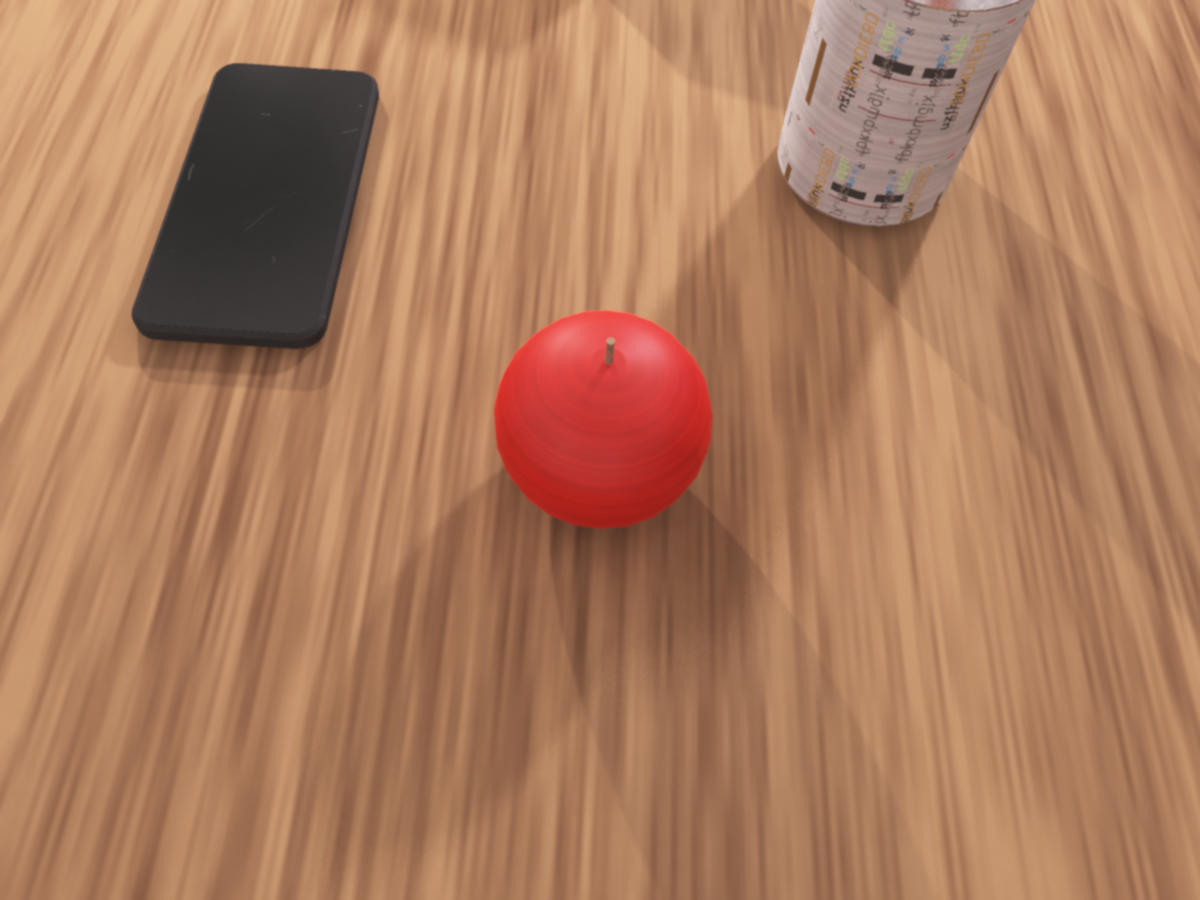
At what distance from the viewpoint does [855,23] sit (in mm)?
357

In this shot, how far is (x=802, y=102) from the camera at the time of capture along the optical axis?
1.325 feet

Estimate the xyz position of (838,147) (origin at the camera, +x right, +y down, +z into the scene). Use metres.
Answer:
(0.092, -0.117, 0.398)

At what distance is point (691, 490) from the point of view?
0.362 meters

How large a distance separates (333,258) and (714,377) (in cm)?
15.3

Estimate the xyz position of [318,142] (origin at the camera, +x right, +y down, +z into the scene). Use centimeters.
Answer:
(-11.7, -12.8, 42.8)

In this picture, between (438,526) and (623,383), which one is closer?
(623,383)

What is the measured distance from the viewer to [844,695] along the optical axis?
32.7 centimetres

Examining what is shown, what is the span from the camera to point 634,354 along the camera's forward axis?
0.311m

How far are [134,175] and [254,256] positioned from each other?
77mm

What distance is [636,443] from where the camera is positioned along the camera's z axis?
0.997 ft

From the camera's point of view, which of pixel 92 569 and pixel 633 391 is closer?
pixel 633 391

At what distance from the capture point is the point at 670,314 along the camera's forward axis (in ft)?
1.317

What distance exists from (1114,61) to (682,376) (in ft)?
1.073

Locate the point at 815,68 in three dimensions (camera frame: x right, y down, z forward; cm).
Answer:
(8.1, -14.3, 38.7)

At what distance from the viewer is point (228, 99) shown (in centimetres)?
43.8

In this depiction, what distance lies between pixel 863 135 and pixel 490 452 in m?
0.183

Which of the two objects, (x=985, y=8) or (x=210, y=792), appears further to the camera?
(x=985, y=8)

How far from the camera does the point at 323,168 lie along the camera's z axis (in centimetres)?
42.0

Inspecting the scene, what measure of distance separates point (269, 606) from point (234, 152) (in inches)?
7.84

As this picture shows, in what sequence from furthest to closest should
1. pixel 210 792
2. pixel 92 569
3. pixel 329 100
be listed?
pixel 329 100 → pixel 92 569 → pixel 210 792

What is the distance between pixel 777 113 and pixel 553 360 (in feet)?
0.711

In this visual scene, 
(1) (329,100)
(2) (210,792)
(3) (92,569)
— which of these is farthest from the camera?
(1) (329,100)
